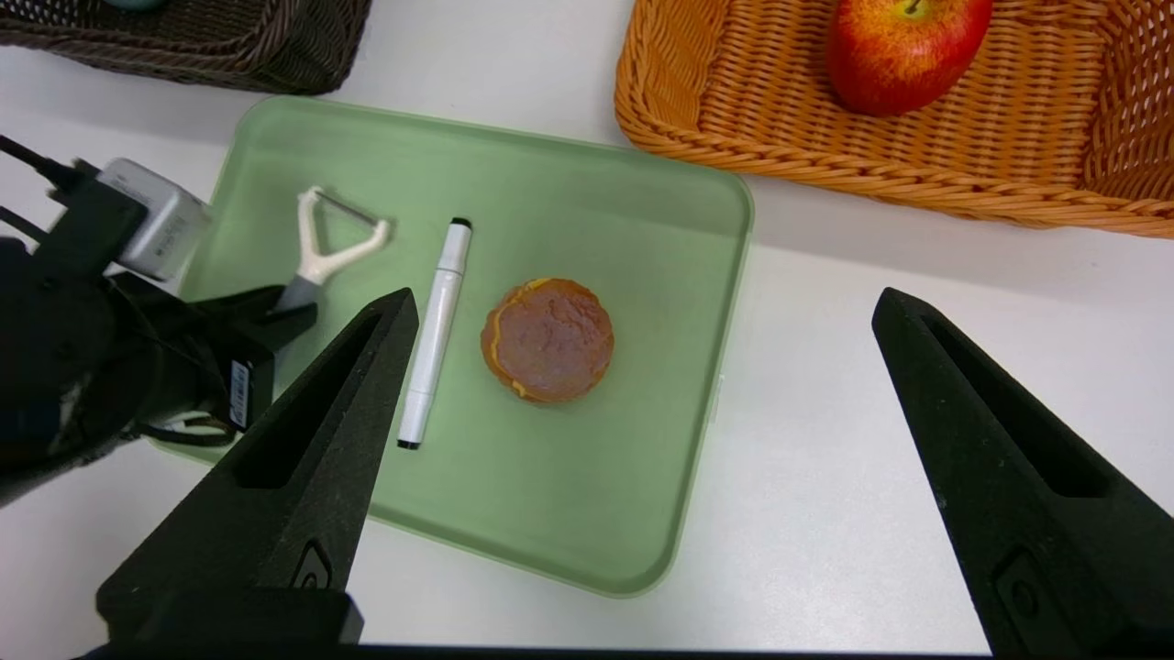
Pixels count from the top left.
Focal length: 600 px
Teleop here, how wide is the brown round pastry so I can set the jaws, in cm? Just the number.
7.2
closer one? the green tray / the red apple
red apple
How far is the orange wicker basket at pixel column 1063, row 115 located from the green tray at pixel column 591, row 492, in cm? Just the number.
35.7
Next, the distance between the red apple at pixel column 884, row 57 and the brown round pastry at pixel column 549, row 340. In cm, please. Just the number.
22.9
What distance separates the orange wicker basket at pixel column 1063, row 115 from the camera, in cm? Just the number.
34.5
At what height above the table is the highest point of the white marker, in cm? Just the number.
1.6
